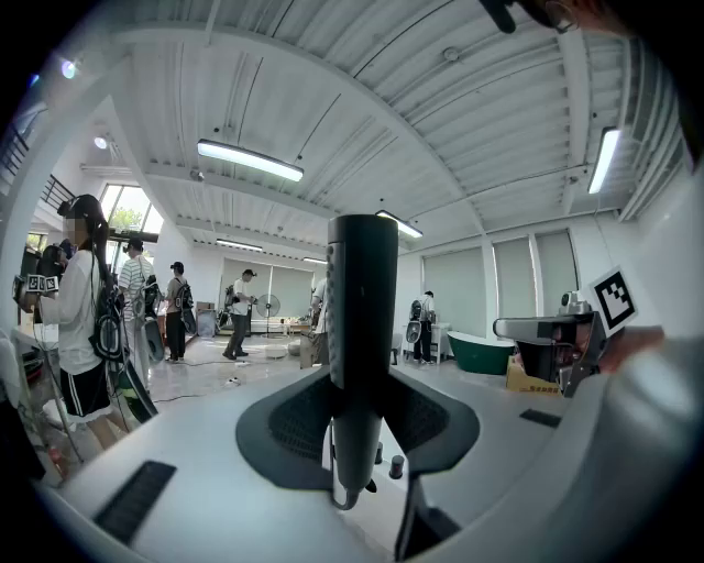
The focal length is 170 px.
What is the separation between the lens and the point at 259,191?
2181 millimetres

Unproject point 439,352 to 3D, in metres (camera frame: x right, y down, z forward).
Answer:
(1.725, 1.423, 3.118)

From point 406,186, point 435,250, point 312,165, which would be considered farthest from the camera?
point 435,250

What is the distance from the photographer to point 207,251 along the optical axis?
14.117 feet

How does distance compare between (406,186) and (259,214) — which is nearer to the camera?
(406,186)

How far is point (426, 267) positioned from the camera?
14.081 ft

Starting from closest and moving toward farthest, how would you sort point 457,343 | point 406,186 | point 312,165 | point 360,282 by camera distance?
1. point 360,282
2. point 312,165
3. point 406,186
4. point 457,343

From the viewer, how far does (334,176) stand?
211.8 centimetres

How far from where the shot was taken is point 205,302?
165.94 inches

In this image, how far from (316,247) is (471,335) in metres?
4.619

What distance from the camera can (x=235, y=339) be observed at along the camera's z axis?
9.338ft

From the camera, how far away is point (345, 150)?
1659 mm

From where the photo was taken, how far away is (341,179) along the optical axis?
2.179 meters

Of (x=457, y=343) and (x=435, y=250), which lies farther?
(x=435, y=250)

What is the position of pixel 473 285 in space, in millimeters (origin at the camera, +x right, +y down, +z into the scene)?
(2626, 29, 3296)

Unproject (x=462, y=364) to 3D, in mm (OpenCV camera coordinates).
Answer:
(1956, 1486, 2598)

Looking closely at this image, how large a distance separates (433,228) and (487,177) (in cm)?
172.2

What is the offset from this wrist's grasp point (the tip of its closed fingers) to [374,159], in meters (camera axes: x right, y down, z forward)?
(0.220, -1.603, 1.683)

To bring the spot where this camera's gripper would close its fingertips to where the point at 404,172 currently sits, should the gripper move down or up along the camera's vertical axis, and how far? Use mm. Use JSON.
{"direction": "up", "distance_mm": 1568}

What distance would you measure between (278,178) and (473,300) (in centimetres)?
437.8

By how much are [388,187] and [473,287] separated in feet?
9.219

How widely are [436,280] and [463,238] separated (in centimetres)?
125.0

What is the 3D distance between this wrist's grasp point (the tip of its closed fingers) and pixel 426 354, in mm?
3818

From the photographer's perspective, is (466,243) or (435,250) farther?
(435,250)

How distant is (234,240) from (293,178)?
3.571 metres

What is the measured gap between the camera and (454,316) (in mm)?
3532

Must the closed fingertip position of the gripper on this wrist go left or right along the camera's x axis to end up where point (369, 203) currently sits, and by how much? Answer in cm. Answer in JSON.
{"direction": "right", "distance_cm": 21.7}
